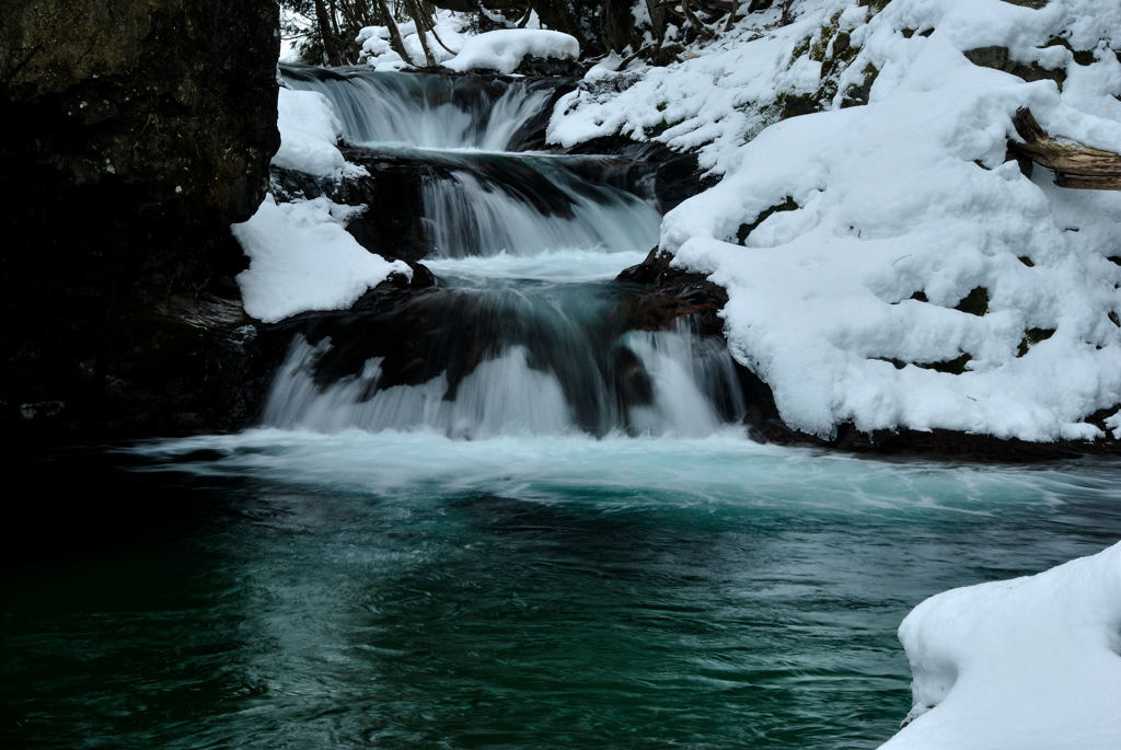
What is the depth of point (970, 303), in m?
7.504
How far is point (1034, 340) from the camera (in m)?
7.414
